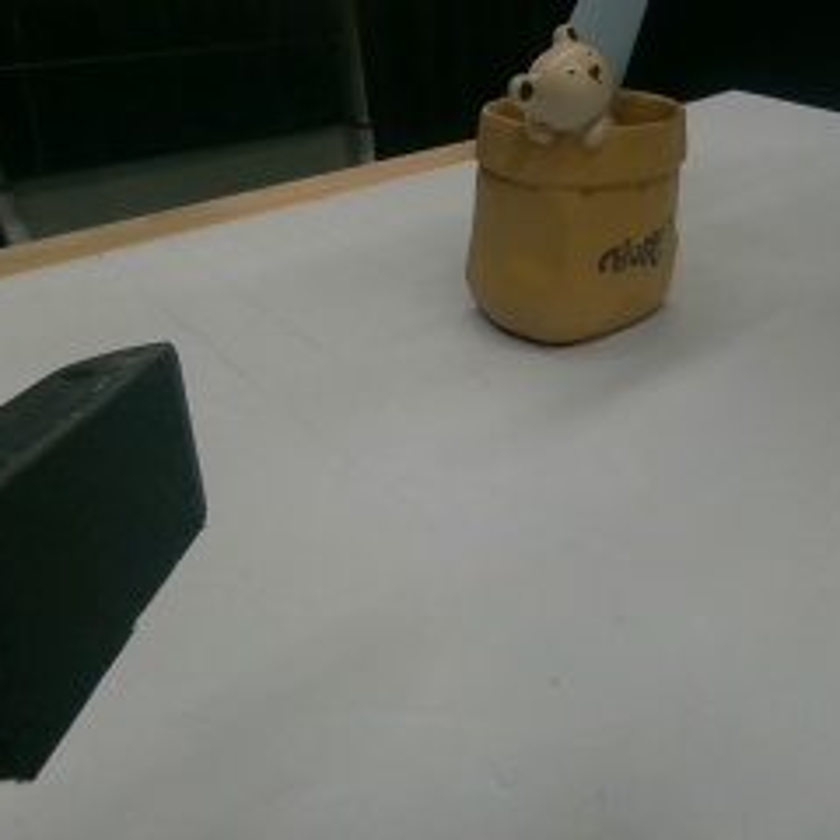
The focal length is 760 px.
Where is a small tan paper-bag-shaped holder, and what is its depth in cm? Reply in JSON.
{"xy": [572, 260], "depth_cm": 26.6}
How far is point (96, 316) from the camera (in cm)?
30.6
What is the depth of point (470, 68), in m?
1.99
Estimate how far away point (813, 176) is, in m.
0.46
